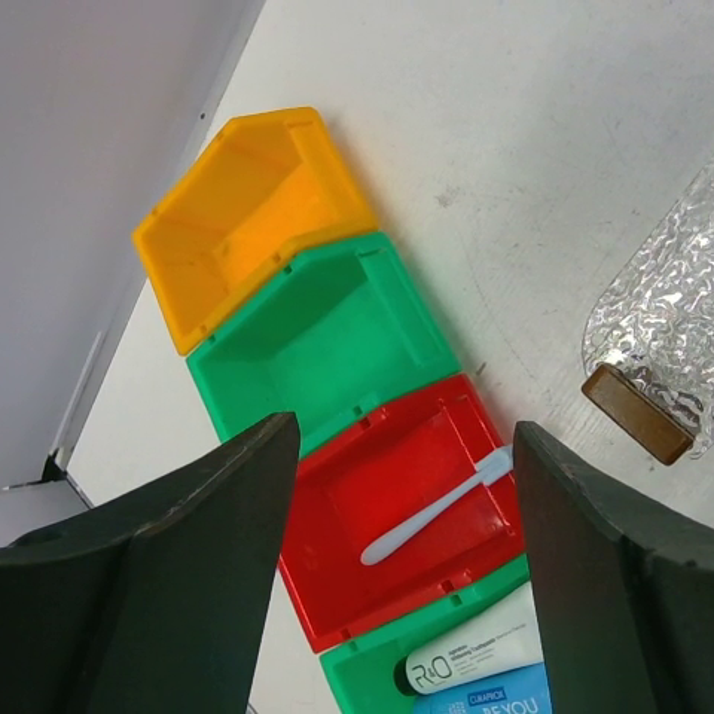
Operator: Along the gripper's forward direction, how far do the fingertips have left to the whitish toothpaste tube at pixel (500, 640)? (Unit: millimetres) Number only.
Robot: 18
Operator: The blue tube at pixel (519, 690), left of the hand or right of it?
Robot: right
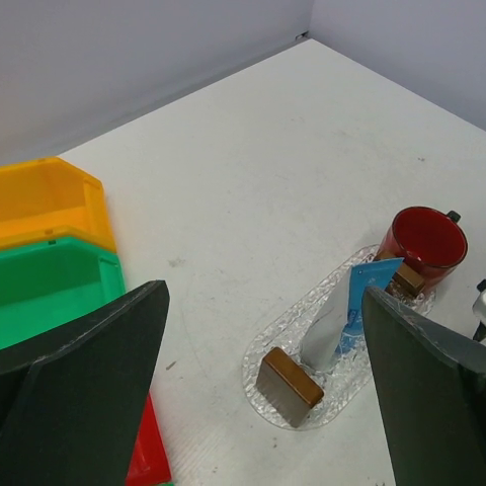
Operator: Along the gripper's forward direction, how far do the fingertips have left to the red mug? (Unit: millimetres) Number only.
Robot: 252
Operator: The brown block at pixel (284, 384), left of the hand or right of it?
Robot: right
